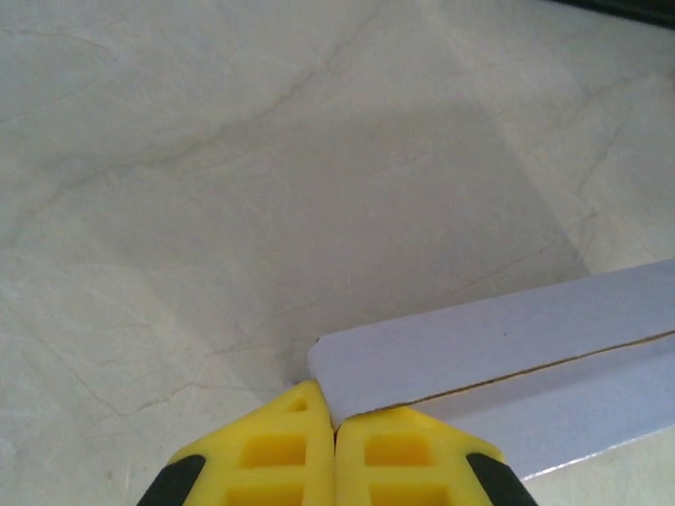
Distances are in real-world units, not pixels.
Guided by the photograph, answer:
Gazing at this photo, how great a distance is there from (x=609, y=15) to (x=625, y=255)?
0.542 feet

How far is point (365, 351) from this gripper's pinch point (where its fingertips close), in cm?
1.5

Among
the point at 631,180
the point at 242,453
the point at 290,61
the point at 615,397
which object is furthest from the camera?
the point at 631,180

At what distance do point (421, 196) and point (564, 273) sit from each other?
103 millimetres

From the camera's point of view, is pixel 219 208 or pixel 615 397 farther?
pixel 219 208

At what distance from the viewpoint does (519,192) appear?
0.254 m

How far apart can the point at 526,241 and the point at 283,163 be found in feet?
0.504

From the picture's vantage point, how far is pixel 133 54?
0.222m

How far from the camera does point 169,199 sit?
0.715 ft

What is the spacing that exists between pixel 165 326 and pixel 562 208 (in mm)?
244

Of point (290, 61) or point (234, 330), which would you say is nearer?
point (234, 330)

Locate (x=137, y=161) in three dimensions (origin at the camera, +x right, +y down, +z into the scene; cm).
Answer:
(-10.2, -4.9, 21.7)

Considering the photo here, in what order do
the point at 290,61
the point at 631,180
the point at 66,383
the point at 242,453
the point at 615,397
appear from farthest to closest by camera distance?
the point at 631,180, the point at 290,61, the point at 66,383, the point at 615,397, the point at 242,453

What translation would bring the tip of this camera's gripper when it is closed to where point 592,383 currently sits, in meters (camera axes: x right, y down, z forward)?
(0.060, -0.005, 0.003)

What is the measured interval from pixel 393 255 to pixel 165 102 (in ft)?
0.495

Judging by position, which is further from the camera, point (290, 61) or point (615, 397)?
point (290, 61)

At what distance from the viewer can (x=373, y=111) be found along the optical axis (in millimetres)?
243

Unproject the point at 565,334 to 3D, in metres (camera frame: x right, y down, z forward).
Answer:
(0.059, 0.020, 0.104)

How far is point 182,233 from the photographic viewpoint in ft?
0.713

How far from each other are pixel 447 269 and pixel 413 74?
120 millimetres

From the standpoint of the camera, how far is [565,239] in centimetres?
25.6

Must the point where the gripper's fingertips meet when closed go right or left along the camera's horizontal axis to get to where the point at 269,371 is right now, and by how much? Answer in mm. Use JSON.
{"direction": "left", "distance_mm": 33}

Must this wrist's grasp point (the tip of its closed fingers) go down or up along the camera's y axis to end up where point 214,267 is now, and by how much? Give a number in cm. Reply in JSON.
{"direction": "up", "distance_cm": 2.8}

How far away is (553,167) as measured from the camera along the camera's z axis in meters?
0.260

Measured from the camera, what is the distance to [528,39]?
0.267m

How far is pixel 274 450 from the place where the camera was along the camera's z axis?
72 mm

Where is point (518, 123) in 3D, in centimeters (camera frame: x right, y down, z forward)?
(11.8, -8.2, 25.9)
